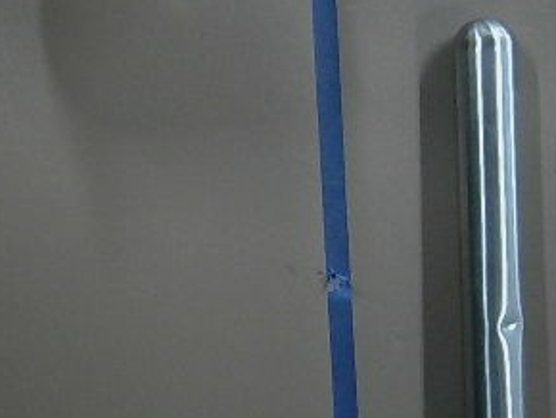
<question>Distance of the spot seen at (x=487, y=307) from the lens (millimeters)? Digits only.</question>
<answer>352</answer>
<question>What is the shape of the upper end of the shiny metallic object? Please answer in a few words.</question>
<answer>Rounded, like a dome</answer>
<question>Looking at this photo, what's the depth of the spot at (x=81, y=246) (millimeters)? Digits only.</question>
<answer>363</answer>
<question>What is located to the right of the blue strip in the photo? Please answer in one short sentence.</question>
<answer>A shiny metallic rod-like object is to the right of the blue strip.</answer>
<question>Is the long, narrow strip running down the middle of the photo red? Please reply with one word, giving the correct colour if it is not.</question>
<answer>Blue</answer>
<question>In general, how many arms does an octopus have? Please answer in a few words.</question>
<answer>Eight arms</answer>
<question>Give me the range from the camera to the spot at (x=232, y=361). (in millimeters) Digits only.</question>
<answer>370</answer>
